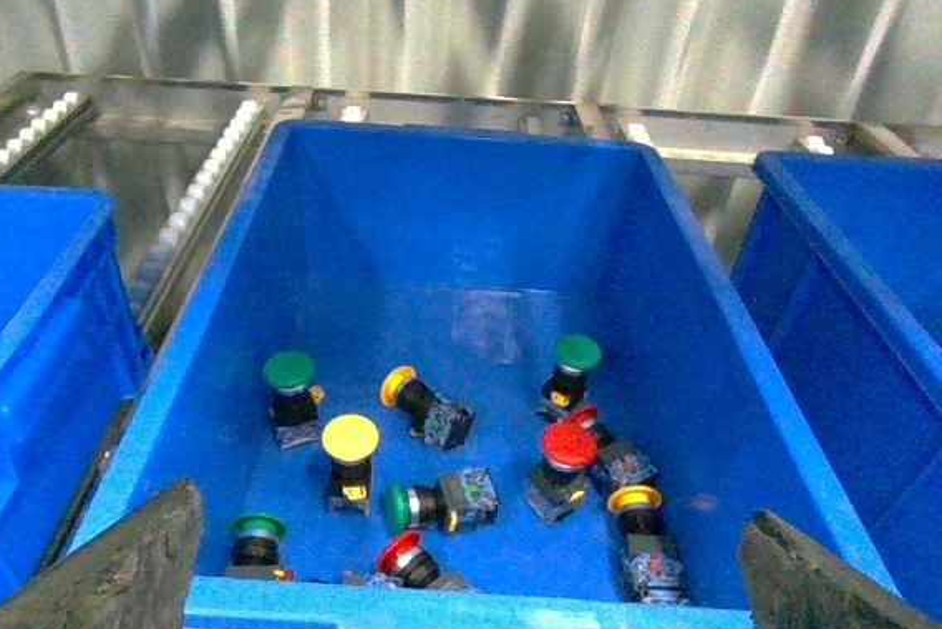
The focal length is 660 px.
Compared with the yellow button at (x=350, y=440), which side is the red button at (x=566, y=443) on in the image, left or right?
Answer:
right
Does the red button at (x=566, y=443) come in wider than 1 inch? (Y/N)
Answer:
Y
